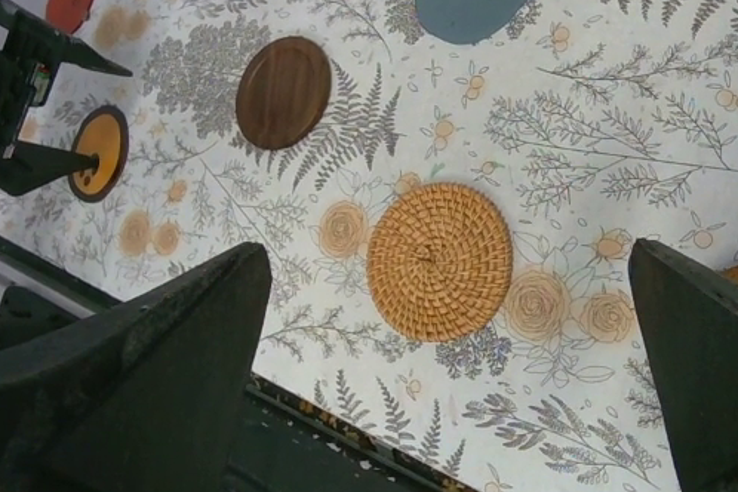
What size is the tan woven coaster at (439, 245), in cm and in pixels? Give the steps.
True size ~ 9.6 cm
Edge pixels: (439, 184), (439, 341)
Size in pixels = 341 - 184 = 157 px
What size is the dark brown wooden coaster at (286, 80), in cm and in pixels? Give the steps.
True size ~ 8.9 cm
Edge pixels: (256, 146), (309, 41)
Size in pixels = sqrt((309 - 256)**2 + (146 - 41)**2) = 118 px
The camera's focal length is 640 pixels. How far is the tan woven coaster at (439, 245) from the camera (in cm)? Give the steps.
Depth = focal length * true size / size in pixels = 640 * 9.6 / 157 = 39.1 cm
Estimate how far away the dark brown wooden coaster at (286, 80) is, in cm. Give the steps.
Depth = focal length * true size / size in pixels = 640 * 8.9 / 118 = 48.3 cm
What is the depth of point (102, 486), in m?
0.080
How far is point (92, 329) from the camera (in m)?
0.093
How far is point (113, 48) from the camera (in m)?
0.611
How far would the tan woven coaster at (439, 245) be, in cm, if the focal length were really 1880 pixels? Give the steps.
Depth = focal length * true size / size in pixels = 1880 * 9.6 / 157 = 115.0 cm
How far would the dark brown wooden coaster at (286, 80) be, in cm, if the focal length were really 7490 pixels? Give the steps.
Depth = focal length * true size / size in pixels = 7490 * 8.9 / 118 = 564.9 cm
